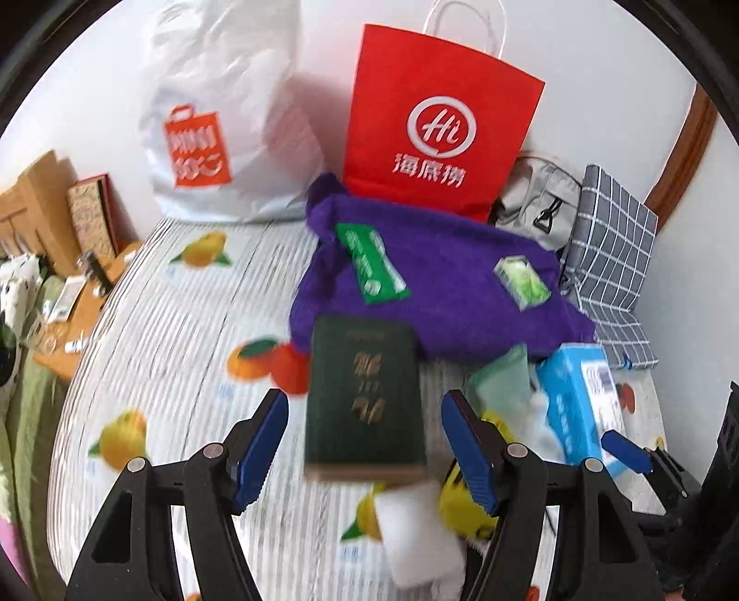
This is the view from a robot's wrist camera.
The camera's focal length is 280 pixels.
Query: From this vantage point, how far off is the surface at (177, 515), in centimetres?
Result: 15.3 centimetres
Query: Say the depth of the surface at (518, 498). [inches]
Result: 2.1 inches
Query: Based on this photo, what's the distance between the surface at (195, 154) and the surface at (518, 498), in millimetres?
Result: 357 millimetres
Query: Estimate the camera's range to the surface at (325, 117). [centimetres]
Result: 35.7 centimetres
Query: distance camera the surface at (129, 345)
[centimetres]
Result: 22.3 centimetres
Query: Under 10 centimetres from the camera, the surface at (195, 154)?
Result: No
